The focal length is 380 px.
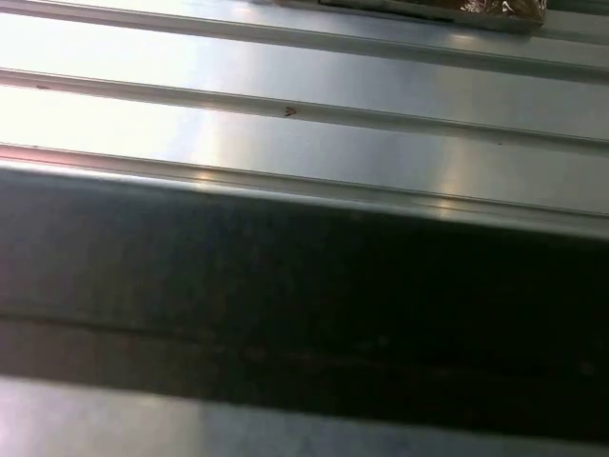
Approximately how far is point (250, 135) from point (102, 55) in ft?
0.301

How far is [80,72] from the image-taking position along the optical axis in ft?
0.660

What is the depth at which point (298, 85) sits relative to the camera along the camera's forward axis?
20.3cm

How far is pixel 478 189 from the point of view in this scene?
0.199 metres

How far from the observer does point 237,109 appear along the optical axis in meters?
0.206

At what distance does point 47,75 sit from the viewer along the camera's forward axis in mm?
200

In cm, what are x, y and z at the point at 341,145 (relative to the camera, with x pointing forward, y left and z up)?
(20.1, -2.1, 4.7)

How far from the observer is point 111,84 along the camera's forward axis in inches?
7.94

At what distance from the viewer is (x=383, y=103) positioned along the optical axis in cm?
20.2

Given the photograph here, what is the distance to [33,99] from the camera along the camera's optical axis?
0.654ft

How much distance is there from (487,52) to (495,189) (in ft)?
0.248

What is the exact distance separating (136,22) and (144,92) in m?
0.040

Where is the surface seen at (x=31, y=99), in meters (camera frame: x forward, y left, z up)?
(0.199, 0.145, 0.071)

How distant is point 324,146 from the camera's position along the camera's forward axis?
200 mm

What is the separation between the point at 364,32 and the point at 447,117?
0.211 ft

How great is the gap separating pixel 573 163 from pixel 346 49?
137 mm

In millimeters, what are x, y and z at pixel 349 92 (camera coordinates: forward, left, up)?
(203, -25, 75)
